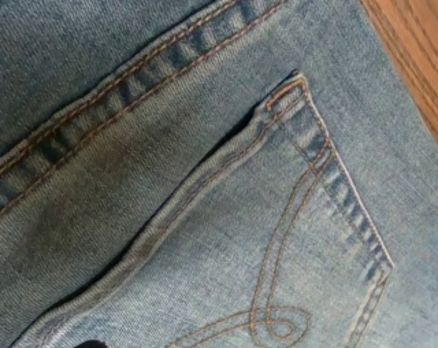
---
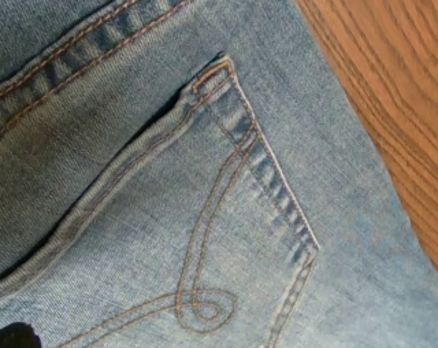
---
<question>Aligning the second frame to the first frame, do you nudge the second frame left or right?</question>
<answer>right</answer>
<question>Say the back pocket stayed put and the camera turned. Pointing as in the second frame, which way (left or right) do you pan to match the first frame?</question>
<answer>left</answer>
